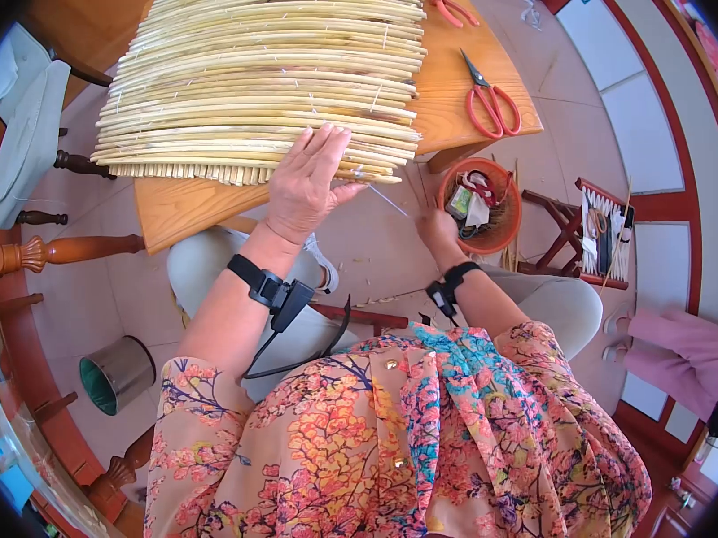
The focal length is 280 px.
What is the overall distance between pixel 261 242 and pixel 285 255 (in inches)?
1.27

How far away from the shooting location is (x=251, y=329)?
28.7 centimetres

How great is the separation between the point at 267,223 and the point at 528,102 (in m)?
0.428

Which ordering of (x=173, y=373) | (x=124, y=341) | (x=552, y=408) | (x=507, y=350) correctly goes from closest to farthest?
(x=552, y=408) < (x=173, y=373) < (x=507, y=350) < (x=124, y=341)

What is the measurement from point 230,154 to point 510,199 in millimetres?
740

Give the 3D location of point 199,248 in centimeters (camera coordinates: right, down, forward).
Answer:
(-21.3, -2.7, 32.3)

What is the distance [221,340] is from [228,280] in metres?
0.067

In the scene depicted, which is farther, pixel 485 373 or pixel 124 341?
pixel 124 341

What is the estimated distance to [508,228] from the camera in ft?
2.389

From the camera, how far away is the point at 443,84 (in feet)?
1.013

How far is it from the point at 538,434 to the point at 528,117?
420mm

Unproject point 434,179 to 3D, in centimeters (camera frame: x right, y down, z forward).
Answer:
(22.8, -26.8, 77.9)

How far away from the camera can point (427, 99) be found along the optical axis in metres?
0.306

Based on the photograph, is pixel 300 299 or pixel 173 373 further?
pixel 300 299

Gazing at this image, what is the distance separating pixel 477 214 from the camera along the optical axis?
0.716 metres

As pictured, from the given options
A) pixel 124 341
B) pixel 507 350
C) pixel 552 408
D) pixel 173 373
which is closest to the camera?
pixel 552 408

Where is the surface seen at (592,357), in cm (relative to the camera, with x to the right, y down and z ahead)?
(115.4, 44.1, 94.6)

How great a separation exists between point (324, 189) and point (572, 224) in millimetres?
802

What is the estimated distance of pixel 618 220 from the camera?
1.756ft

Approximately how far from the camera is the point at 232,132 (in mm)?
287

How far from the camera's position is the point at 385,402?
205mm

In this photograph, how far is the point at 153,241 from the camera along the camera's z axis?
312mm

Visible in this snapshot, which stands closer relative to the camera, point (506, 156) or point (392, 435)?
point (392, 435)
